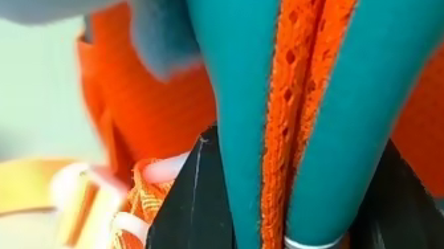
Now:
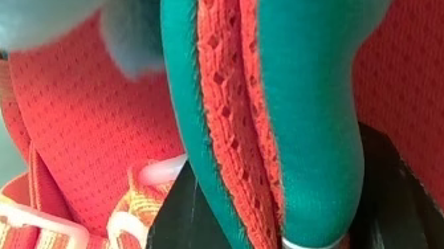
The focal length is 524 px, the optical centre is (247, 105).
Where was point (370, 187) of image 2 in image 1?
on the gripper
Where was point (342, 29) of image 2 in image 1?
moved
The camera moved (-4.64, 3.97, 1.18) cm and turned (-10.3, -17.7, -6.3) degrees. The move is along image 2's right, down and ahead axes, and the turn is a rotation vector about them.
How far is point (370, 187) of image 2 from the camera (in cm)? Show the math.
Same point in image 1: it moves with the camera, so can't triangulate
Estimated depth ≈ 9.1 cm
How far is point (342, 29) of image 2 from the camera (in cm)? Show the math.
Same point in image 1: it moved, so can't triangulate
Estimated depth ≈ 6.2 cm
